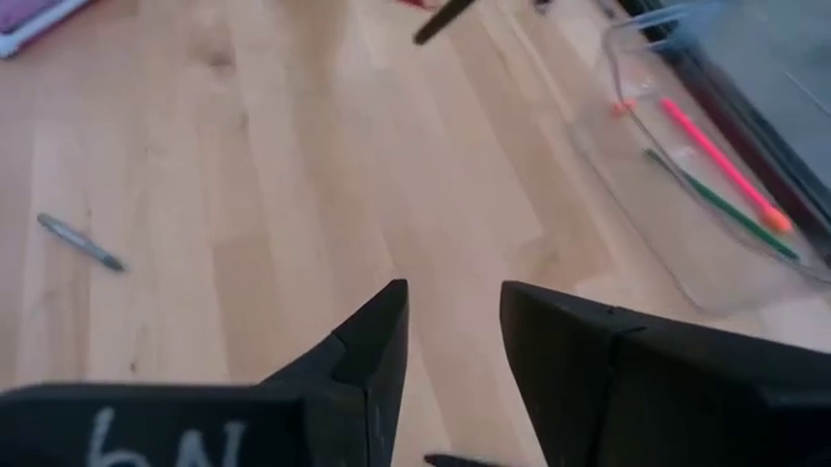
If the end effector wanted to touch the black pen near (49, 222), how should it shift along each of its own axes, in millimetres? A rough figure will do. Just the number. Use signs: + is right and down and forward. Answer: (-311, 59, 232)
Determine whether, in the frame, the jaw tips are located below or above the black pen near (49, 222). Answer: Below
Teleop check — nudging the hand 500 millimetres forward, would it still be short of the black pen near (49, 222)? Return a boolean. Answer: False
